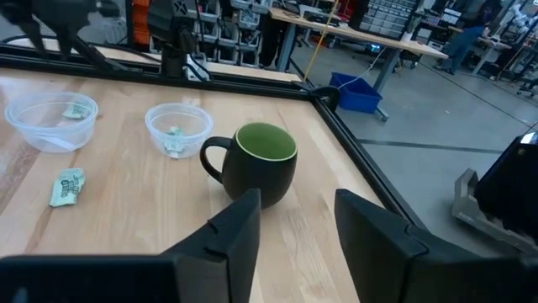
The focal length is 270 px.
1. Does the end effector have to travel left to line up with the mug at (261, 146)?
yes
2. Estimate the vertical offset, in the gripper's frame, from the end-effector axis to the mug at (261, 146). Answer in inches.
down: 2.8 in
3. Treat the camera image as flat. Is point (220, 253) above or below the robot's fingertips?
below
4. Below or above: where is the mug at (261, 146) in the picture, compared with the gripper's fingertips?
above
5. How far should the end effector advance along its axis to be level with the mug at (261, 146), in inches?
roughly 10.7 in
